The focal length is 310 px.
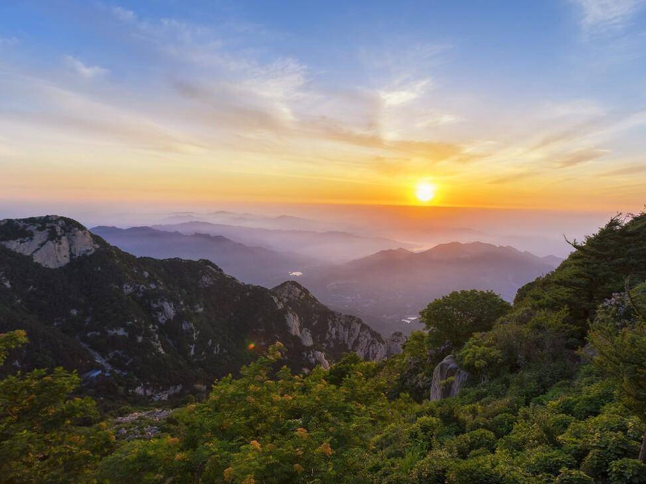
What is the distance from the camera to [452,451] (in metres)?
10.8

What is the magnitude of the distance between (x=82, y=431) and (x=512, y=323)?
80.3 ft

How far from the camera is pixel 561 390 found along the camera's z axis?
1306cm

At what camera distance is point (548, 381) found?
14616 millimetres

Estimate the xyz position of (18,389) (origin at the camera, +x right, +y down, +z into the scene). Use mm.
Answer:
(-12797, 6327, 14039)

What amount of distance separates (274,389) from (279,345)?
7.12 feet

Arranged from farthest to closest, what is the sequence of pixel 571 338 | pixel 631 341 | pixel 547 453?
pixel 571 338, pixel 547 453, pixel 631 341

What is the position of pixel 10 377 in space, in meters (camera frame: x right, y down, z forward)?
(-13.36, 5.92, 14.31)

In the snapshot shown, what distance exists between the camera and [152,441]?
406 inches

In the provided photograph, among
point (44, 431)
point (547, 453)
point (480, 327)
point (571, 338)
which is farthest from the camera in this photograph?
point (480, 327)

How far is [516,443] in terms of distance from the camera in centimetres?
1028

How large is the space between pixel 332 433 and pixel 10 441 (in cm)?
1185

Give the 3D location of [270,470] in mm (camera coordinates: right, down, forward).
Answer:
(-1439, 6570, 8879)

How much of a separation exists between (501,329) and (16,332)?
25.5m

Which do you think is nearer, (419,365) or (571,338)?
(571,338)

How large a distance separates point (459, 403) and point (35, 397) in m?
19.5

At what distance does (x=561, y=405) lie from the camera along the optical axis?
37.6 ft

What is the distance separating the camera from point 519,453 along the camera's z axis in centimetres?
941

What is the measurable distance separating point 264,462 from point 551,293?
22020 millimetres

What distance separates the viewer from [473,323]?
29210 mm

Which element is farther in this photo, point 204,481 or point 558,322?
point 558,322

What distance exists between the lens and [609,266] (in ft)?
56.7
